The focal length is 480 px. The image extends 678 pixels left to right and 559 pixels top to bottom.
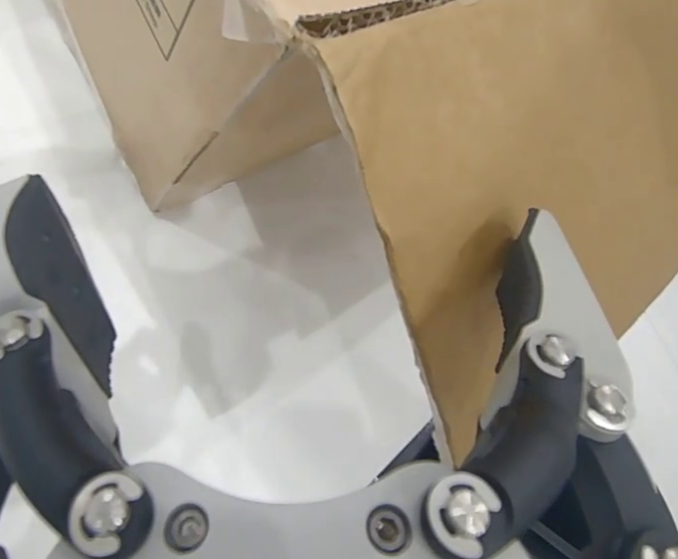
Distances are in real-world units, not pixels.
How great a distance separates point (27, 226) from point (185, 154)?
8.3 centimetres

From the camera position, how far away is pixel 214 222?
24.3cm

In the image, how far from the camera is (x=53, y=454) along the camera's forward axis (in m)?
0.067

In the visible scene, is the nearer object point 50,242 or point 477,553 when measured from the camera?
point 477,553

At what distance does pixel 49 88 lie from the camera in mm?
206

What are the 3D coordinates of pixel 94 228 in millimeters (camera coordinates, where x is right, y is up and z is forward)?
(-114, 22, 214)

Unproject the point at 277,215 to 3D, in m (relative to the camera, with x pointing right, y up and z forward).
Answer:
(-0.033, 0.035, 0.262)

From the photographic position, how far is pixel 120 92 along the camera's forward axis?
18.2 cm

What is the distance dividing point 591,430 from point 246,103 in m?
0.105

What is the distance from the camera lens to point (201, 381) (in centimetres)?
23.3

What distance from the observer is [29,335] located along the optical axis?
76mm

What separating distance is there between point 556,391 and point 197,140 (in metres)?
0.123

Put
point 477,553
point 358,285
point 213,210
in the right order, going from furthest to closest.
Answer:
point 358,285
point 213,210
point 477,553

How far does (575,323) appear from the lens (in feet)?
0.315

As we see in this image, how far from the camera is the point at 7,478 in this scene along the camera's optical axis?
0.267 feet

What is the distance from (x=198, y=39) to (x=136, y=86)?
0.200ft

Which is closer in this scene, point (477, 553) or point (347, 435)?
point (477, 553)

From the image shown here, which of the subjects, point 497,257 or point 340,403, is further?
point 340,403

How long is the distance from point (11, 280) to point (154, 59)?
9.9cm

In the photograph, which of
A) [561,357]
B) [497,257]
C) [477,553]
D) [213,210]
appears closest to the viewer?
[477,553]

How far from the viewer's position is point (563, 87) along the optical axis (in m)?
0.131

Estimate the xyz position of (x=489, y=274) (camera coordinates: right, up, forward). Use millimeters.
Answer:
(36, 1, 122)

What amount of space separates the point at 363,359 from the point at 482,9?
200 millimetres
